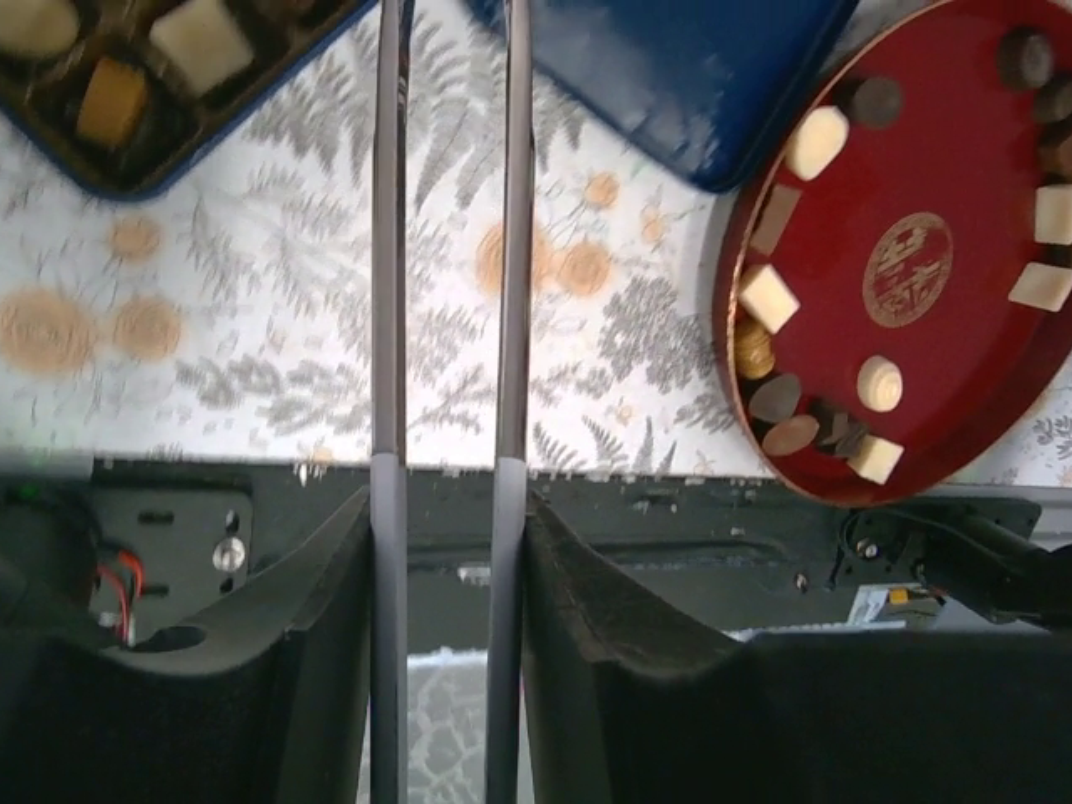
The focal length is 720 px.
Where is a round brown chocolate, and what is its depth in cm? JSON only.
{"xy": [789, 436], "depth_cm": 43.5}
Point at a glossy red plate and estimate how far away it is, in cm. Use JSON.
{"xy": [938, 176], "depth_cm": 42.2}
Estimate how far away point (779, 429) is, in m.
0.431
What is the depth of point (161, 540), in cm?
34.5
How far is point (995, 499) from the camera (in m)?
0.556
